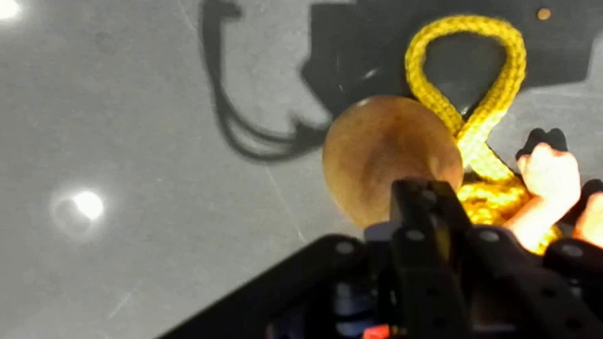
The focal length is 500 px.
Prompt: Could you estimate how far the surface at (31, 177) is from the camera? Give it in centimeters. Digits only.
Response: 34.4

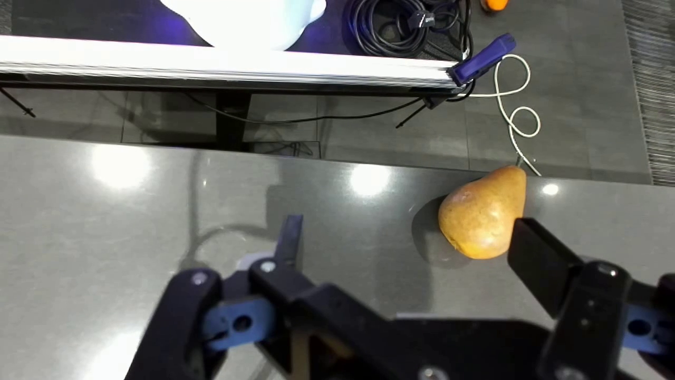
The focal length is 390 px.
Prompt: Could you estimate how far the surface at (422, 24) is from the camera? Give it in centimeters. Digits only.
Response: 48.0

